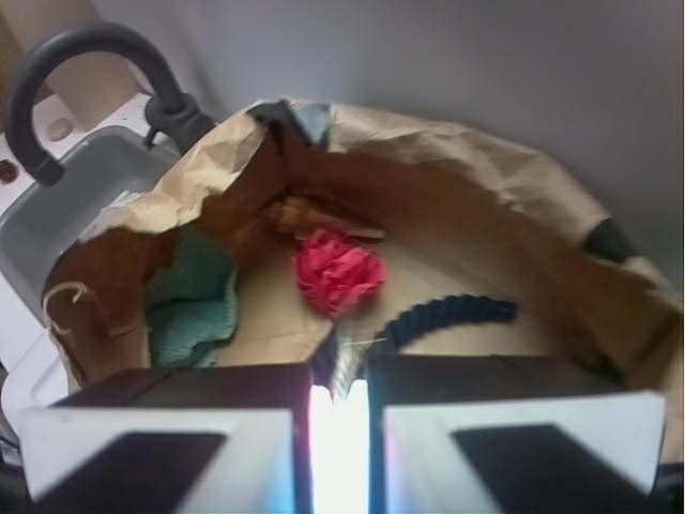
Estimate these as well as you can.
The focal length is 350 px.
> To put the black faucet on the opposite side of the red fabric flower at (338, 273) in the camera's view, should it be moved right or left?
right
> Would the camera flash's light be stronger by the time it reached the red fabric flower at (338, 273) than at the black faucet?
yes
> Suppose a detector swapped the horizontal pixel positions of the black faucet and the red fabric flower at (338, 273), with x growing rightward. Would the x-value it gives the red fabric flower at (338, 273) be too small or too large?
too small
> With y measured upward from the image's bottom edge, is the y of the red fabric flower at (338, 273) greater than the y of the black faucet?
no
